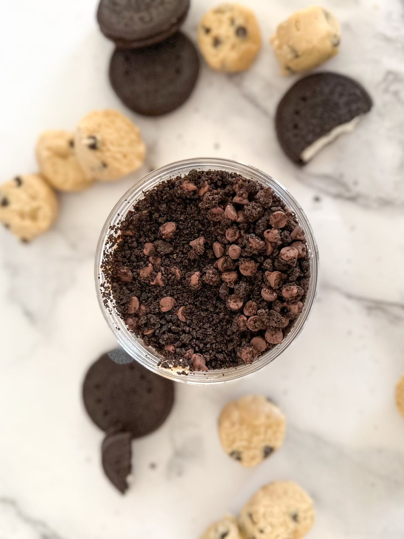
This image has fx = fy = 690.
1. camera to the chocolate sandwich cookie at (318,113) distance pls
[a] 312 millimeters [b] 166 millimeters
a
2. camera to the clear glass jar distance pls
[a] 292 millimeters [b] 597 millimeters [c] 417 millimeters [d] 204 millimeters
a
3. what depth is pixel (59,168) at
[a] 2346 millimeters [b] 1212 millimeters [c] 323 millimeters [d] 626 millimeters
c
